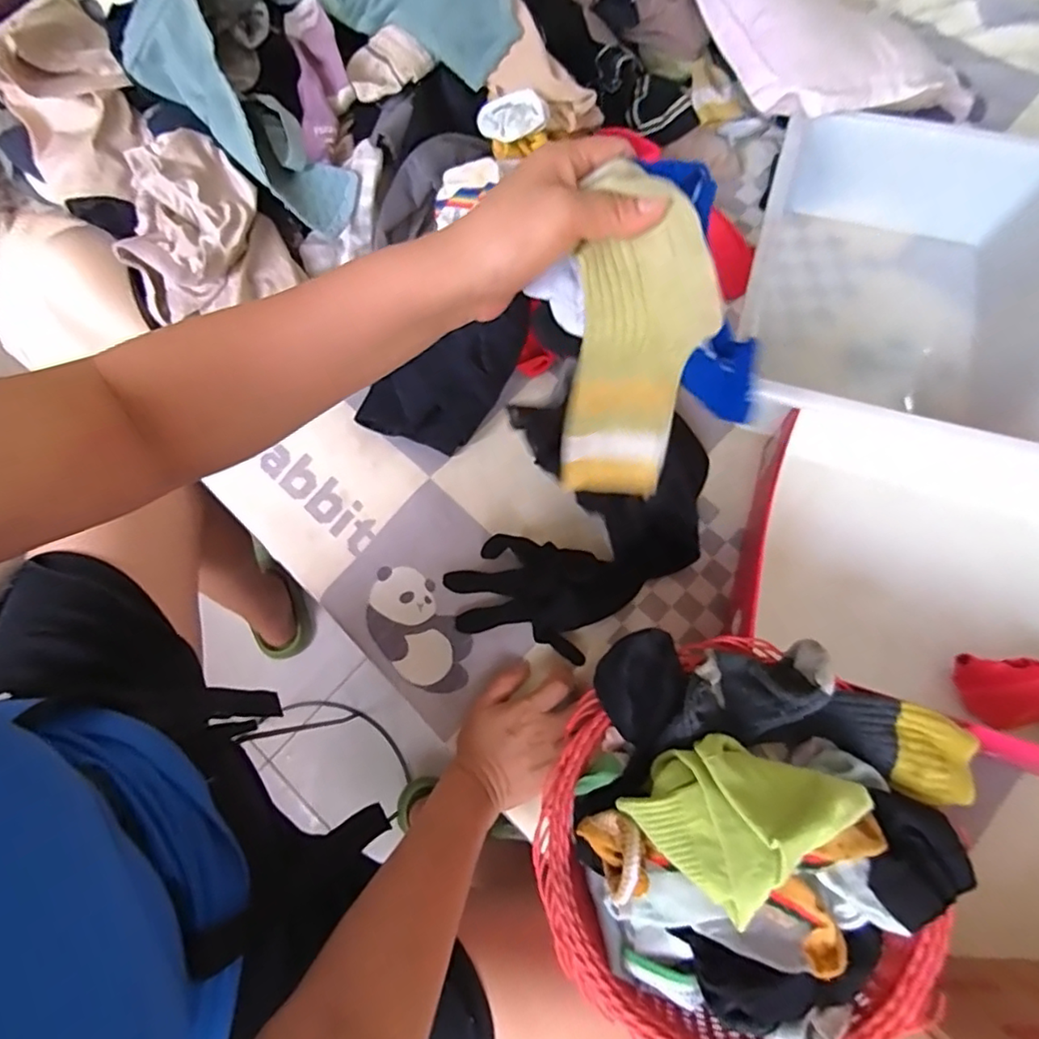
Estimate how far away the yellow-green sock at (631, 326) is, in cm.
34.1
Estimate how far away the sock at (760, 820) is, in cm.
37.6
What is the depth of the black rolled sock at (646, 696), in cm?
44.1
